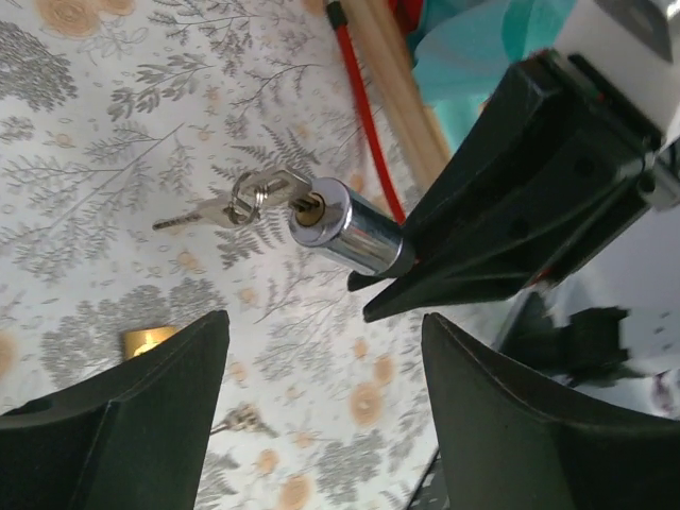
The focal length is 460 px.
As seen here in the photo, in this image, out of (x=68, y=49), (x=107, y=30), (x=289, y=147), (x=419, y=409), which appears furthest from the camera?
(x=419, y=409)

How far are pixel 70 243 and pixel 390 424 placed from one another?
1.092ft

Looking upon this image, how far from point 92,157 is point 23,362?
0.480 ft

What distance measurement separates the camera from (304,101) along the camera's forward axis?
0.467m

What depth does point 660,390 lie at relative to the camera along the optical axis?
958mm

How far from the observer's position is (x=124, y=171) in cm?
33.7

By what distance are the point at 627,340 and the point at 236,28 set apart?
0.520m

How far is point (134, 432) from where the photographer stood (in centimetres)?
7.8

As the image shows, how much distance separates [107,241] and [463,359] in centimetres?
29.3

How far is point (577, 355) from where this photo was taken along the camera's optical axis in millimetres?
537

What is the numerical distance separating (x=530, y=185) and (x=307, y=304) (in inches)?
10.96

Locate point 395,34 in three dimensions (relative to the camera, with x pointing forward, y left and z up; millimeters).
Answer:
(503, -61, 242)

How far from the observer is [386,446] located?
451 mm

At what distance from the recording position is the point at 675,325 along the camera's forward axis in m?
0.471

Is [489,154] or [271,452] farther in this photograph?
[271,452]

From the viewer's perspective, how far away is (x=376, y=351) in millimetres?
467

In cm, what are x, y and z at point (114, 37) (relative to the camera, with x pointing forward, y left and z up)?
(35.1, 17.6, 16.9)

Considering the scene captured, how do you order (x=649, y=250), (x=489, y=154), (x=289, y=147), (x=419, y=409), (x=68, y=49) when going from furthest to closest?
1. (x=649, y=250)
2. (x=419, y=409)
3. (x=289, y=147)
4. (x=68, y=49)
5. (x=489, y=154)

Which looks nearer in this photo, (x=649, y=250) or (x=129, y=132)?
(x=129, y=132)

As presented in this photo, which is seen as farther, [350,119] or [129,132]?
[350,119]

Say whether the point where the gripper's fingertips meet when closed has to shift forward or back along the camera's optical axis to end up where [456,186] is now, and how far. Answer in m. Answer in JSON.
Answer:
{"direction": "forward", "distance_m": 0.047}

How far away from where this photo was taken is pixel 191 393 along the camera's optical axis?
11.0 centimetres

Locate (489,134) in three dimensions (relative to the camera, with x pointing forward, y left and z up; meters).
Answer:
(0.185, -0.060, 0.048)

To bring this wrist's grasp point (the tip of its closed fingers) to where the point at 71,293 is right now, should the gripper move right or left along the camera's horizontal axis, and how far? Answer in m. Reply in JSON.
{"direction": "left", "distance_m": 0.174}

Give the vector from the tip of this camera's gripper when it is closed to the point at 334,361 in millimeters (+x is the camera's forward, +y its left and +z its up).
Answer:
(280, 1, -80)

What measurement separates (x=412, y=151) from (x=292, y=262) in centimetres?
22.2

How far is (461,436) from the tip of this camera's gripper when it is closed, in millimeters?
59
